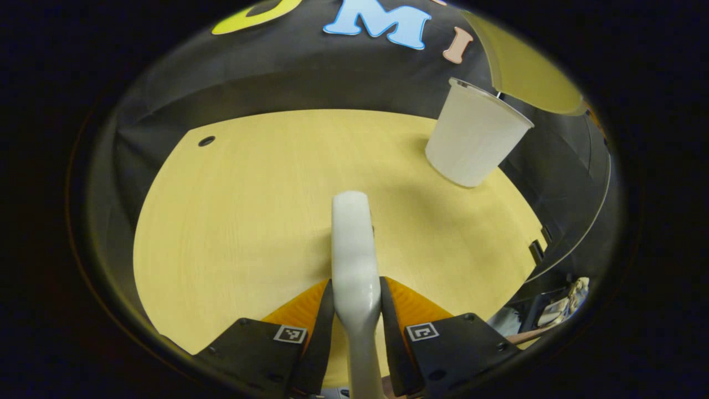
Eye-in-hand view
how much behind pixel (317, 267) is pixel (446, 223)
[centimeters] No need to be exact.
10 centimeters
How far away does pixel (463, 199) sit from the point where this was shot, in centimeters? No need to be exact.
40 centimeters
Depth reading at pixel (453, 118), in centimeters? No need to be exact.
34 centimeters
what depth is pixel (356, 336) at
[centimeters] No need to be exact.
10 centimeters
What is the direct line distance between pixel (446, 300) and pixel (317, 267), in centimeters? No need to be exact.
23 centimeters
In this picture, how far from the camera is pixel (446, 300), in centimeters? No need to be exact.
23 centimeters
Find the distance between pixel (405, 197) and the camera. [centimeters] No need to be exact.
36 centimeters
